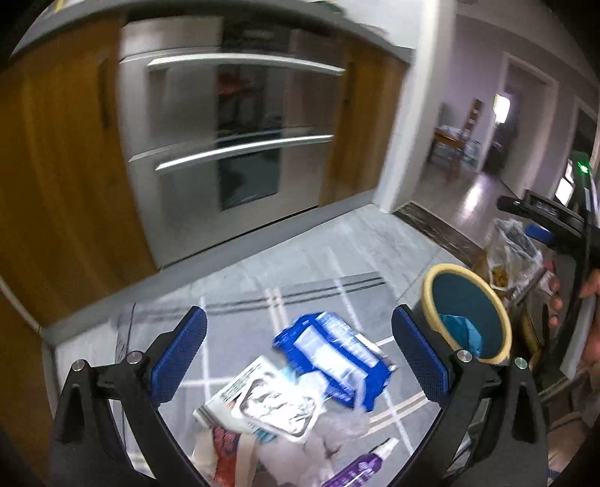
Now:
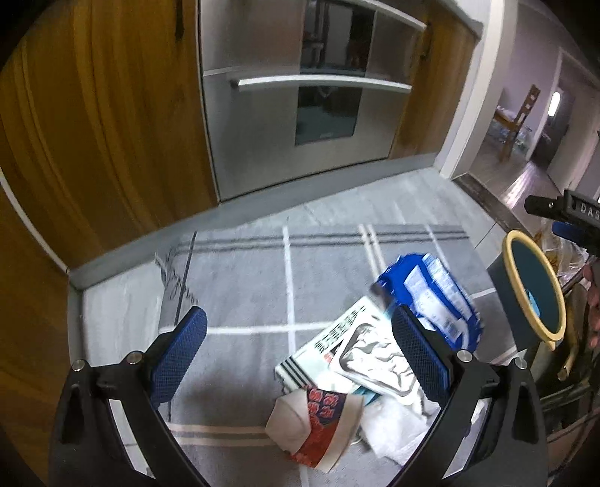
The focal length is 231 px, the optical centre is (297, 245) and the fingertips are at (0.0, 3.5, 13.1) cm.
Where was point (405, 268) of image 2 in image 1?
[298, 329]
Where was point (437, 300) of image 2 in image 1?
[336, 353]
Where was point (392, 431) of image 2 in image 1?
[287, 464]
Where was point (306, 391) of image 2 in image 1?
[212, 430]
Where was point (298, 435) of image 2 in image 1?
[211, 463]
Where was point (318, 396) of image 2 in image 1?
[220, 434]
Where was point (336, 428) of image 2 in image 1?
[236, 460]
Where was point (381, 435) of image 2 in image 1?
[279, 467]
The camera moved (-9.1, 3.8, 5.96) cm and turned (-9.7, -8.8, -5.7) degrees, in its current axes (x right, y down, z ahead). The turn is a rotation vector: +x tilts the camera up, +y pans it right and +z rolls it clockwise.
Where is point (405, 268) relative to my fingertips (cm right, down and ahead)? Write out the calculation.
In image 1: (298, 329)
Lens distortion: too large to triangulate
Estimated depth ≈ 25.6 cm
Right of the camera ≈ 13.1 cm
Down from the camera ≈ 2.7 cm
Offset = (right, down, depth) − fingertips = (13.1, 2.7, 25.6) − (0.0, 3.5, 13.1) = (13.1, -0.8, 12.5) cm
Is that point where the fingertips would close? no
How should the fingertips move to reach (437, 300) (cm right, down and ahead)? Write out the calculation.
In image 1: (336, 353)
Lens distortion: too large to triangulate
Estimated depth ≈ 25.3 cm
Right of the camera ≈ 18.1 cm
Down from the camera ≈ 7.1 cm
Offset = (right, down, depth) − fingertips = (18.1, 7.1, 25.3) − (0.0, 3.5, 13.1) = (18.1, 3.6, 12.2) cm
Is that point where the fingertips would close? no
